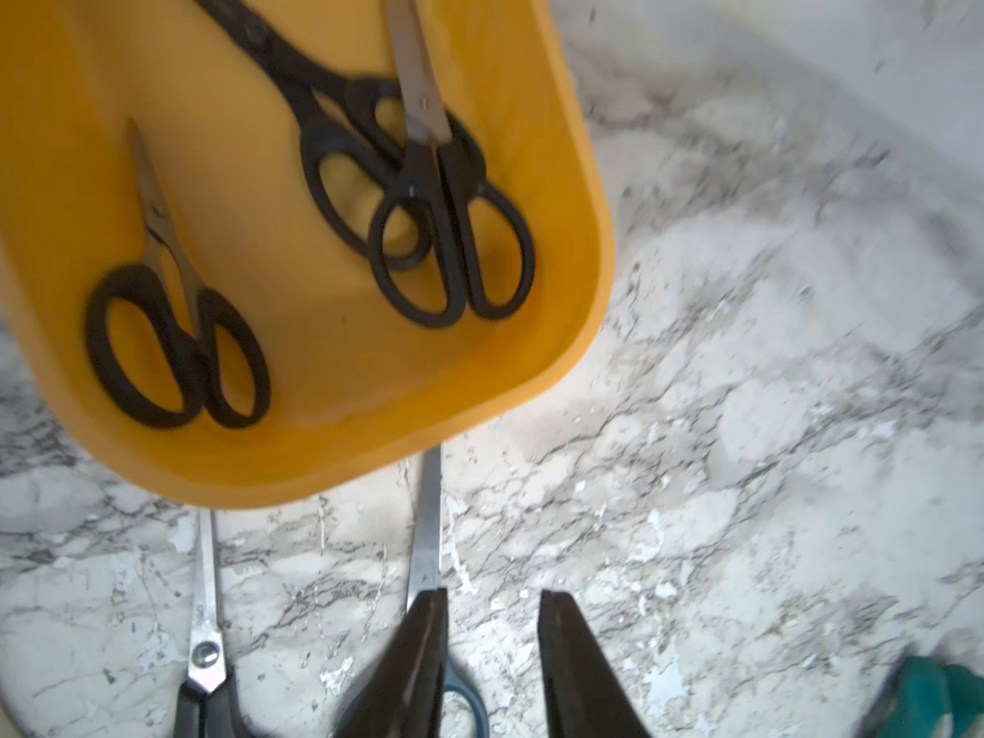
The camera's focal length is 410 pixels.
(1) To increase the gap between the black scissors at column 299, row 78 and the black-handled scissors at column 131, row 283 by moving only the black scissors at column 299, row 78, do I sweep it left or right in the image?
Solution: right
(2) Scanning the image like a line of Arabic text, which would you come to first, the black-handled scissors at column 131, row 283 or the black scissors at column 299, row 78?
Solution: the black scissors
